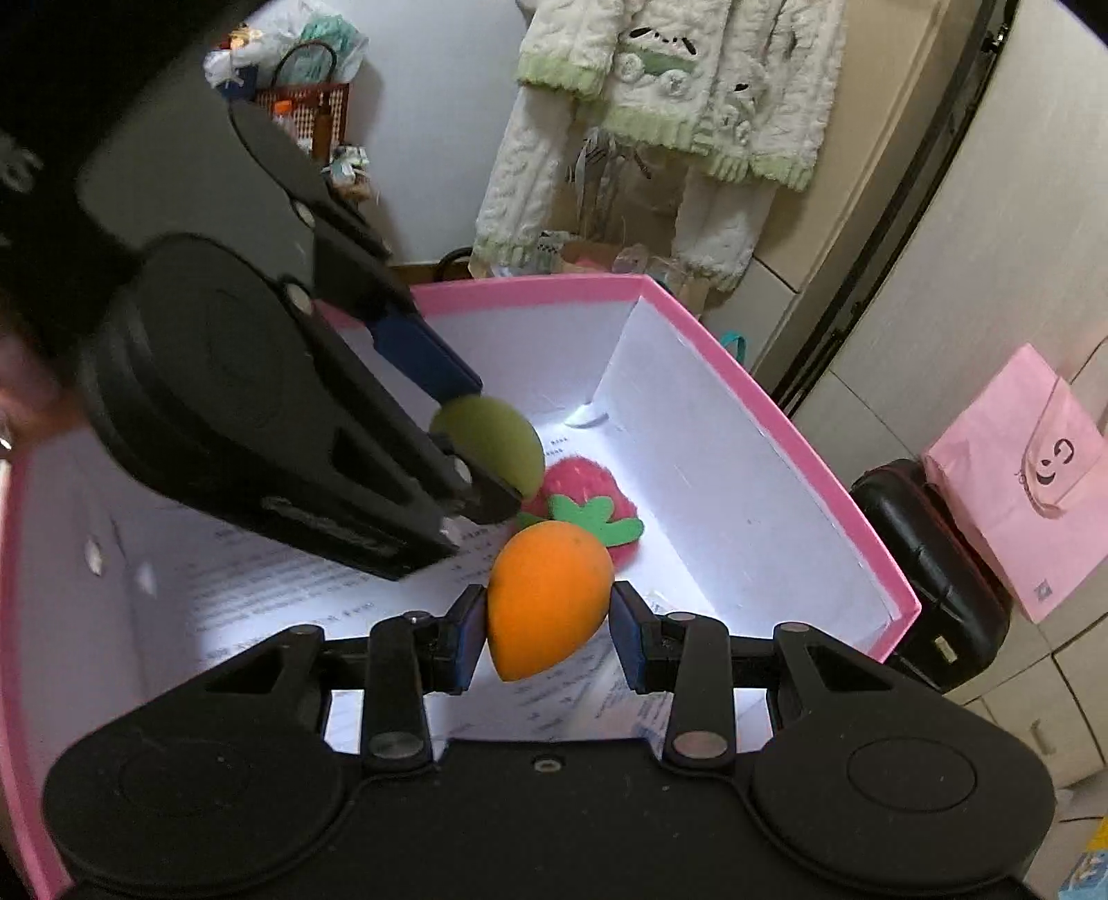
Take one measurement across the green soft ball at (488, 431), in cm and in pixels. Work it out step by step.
Real size ~ 4.6 cm
Edge pixels: (448, 401), (543, 472)
Apparent size = sqrt((543 - 448)**2 + (472 - 401)**2) = 119 px
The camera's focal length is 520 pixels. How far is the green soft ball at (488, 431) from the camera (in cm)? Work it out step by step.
Distance = focal length * real size / apparent size = 520 * 4.6 / 119 = 20.1 cm
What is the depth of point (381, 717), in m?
0.063
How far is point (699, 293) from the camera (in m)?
1.016
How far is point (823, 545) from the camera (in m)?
0.196
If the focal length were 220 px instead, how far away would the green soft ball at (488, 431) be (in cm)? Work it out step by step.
Distance = focal length * real size / apparent size = 220 * 4.6 / 119 = 8.5 cm
